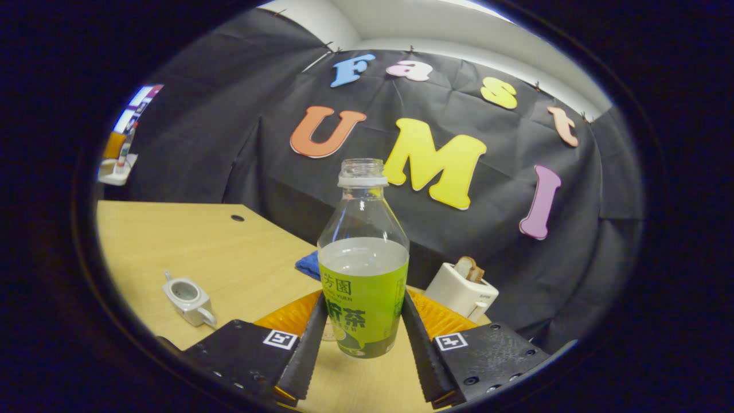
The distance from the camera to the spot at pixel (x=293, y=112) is 33.2 inches.
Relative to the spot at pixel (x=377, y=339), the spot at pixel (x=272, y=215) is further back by 26.5 inches.
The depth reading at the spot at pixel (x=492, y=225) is 20.6 inches.
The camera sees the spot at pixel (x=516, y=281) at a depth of 18.6 inches.
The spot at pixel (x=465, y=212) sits 22.2 inches from the camera.
